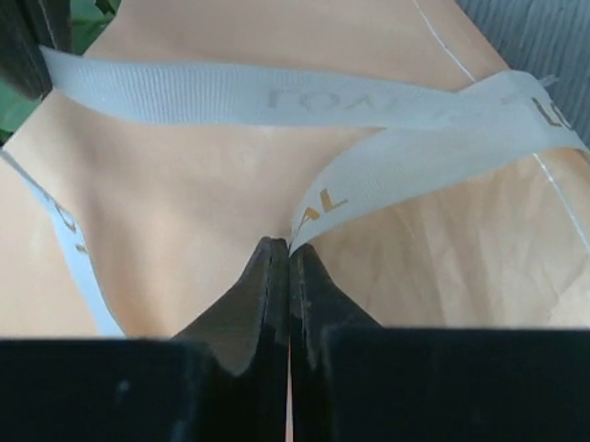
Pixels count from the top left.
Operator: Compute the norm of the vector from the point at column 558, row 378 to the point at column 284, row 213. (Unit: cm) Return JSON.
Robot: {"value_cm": 12.5}
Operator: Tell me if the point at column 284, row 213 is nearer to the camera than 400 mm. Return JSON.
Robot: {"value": true}
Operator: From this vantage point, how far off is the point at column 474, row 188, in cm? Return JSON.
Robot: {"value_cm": 14.0}
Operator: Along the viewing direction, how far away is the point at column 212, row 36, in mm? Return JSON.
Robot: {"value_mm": 153}
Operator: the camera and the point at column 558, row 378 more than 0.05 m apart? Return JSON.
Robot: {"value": false}
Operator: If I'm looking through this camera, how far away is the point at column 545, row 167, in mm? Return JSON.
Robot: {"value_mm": 135}
